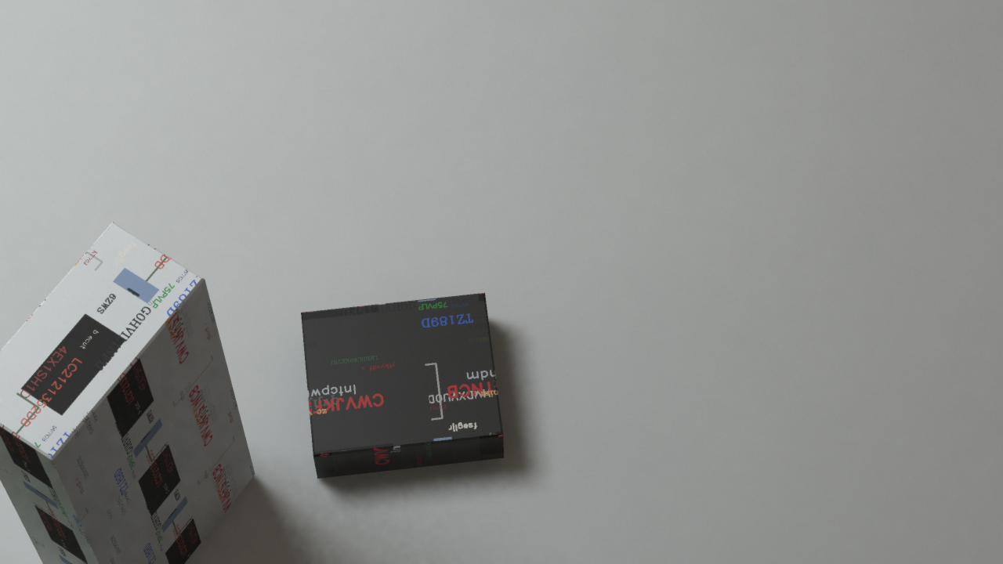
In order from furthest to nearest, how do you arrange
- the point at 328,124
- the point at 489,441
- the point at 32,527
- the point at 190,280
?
1. the point at 328,124
2. the point at 489,441
3. the point at 32,527
4. the point at 190,280

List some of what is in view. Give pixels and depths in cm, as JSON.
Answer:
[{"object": "box", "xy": [401, 385], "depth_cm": 93.1}]

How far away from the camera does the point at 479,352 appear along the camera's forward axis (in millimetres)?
938

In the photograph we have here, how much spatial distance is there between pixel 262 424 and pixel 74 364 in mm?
186

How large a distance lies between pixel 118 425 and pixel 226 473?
12.4 cm

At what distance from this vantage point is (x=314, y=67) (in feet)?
3.384

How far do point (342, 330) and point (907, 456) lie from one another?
23.8 centimetres

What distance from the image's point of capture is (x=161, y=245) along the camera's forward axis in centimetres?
98.9

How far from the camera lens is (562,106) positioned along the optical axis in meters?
1.021

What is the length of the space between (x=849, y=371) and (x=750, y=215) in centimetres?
8.4

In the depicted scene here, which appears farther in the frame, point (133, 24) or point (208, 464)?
point (133, 24)

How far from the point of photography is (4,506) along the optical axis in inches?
36.71

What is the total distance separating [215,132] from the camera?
1.016m

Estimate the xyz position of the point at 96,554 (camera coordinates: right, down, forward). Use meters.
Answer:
(-0.147, 0.099, 0.832)

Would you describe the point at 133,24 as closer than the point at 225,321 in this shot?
No

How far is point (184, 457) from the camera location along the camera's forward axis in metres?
0.858

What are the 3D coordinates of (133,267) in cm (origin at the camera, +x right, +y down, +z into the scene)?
(-12.7, -0.5, 78.9)

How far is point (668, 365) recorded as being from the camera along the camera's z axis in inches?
37.81
